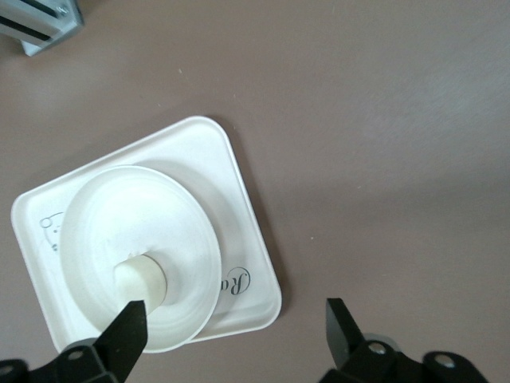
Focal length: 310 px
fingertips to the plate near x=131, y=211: 12.4 centimeters left; 1.9 centimeters up; 17.7 centimeters forward
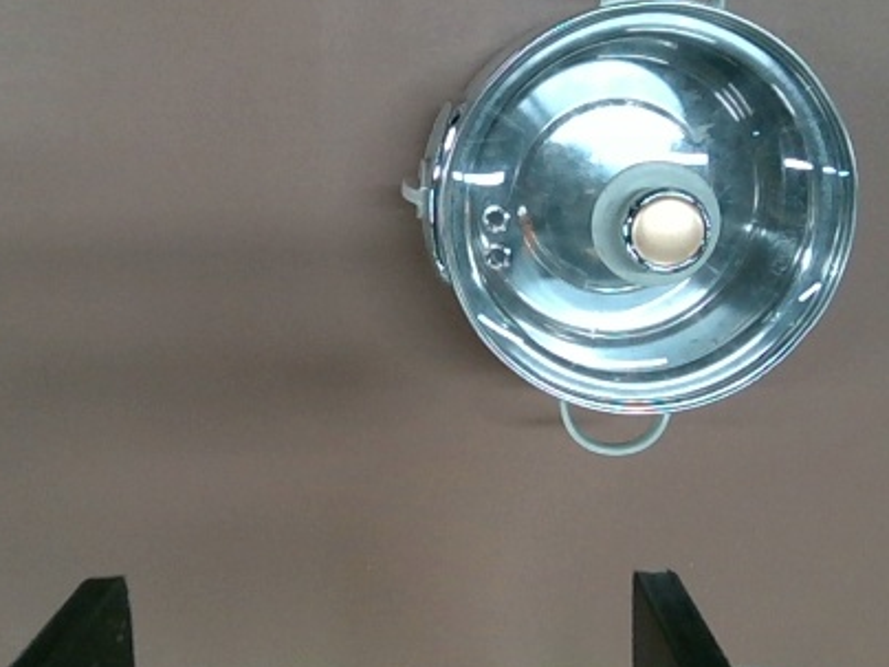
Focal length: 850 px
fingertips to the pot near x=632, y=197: 11.7 centimeters right; 6.9 centimeters up; 29.9 centimeters forward
